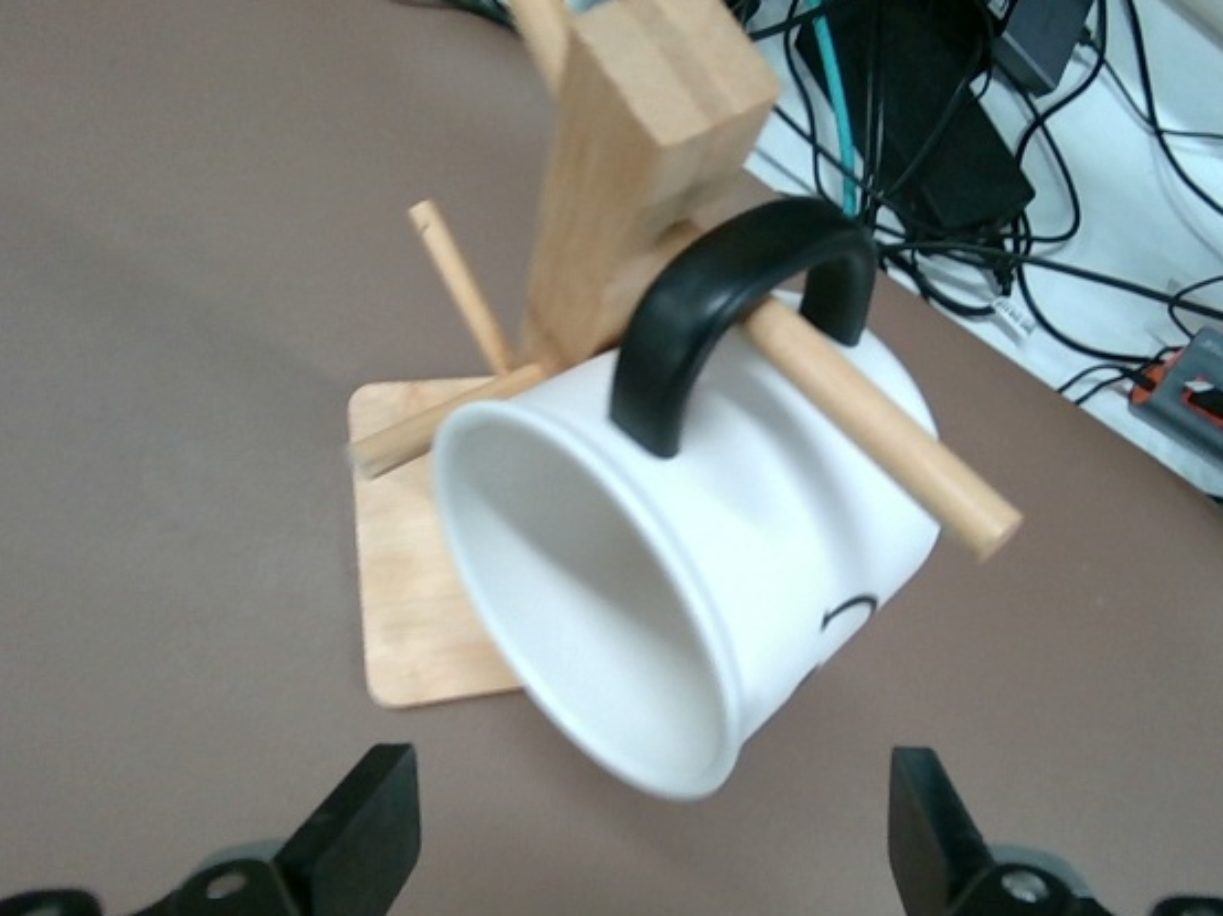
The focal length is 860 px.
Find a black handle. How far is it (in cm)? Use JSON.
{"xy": [751, 254], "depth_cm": 14.4}
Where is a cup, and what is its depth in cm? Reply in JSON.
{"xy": [751, 526], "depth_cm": 16.0}
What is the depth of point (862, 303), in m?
0.18
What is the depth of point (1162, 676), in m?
0.52
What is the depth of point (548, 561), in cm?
22.1
